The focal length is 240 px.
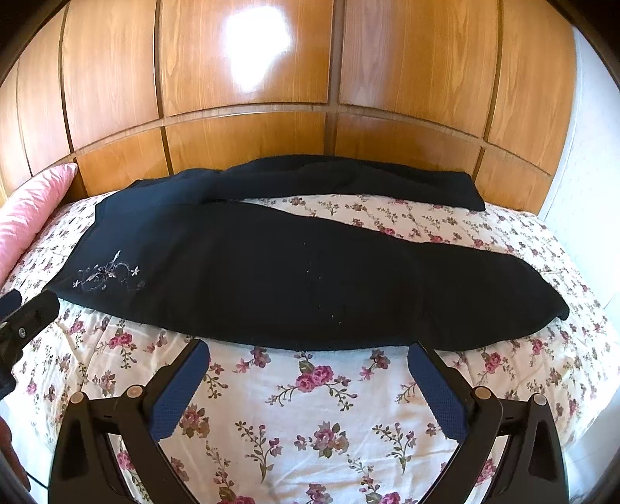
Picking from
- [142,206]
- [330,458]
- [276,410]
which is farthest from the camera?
[142,206]

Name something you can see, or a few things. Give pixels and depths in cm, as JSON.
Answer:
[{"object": "glossy panelled headboard", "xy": [248, 77], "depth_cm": 36.0}]

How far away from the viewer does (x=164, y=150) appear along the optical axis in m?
0.457

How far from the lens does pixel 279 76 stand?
1.187 feet

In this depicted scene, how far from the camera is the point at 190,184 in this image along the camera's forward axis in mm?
340

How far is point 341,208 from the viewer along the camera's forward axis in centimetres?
37.9

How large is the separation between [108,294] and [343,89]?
527 millimetres

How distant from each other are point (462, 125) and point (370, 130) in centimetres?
23.4

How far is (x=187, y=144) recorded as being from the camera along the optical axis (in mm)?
455

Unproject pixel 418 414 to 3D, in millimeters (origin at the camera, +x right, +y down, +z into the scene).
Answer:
(91, 117, 152)

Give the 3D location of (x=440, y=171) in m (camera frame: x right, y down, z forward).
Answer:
(0.317, -0.232, 0.467)

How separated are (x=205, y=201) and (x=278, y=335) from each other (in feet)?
0.830

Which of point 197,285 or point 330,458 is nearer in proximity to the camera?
point 330,458

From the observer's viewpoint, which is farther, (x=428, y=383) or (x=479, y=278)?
(x=479, y=278)

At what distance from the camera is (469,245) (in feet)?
1.097

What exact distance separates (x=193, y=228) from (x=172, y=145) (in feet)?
1.096

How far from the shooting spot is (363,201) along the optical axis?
1.317ft

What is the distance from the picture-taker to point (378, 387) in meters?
0.173
